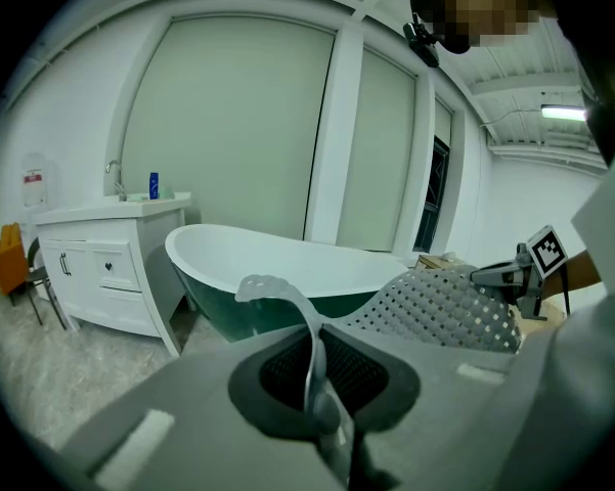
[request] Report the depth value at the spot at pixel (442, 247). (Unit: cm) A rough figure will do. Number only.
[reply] 157
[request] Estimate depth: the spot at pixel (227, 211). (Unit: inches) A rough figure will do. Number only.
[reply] 39
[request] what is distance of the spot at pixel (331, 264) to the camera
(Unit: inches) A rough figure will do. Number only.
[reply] 42
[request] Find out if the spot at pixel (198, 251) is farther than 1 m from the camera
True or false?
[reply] False
